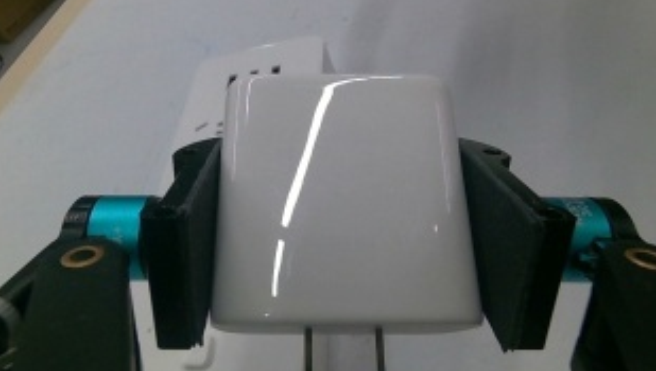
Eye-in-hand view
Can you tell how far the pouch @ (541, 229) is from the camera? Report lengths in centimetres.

no pouch visible

For this image, determine the depth of the white charger @ (344, 202). Report lengths in centimetres.

8.6

what is distance of the spot at (291, 177) to the camera
Report lengths in centimetres.

8.8

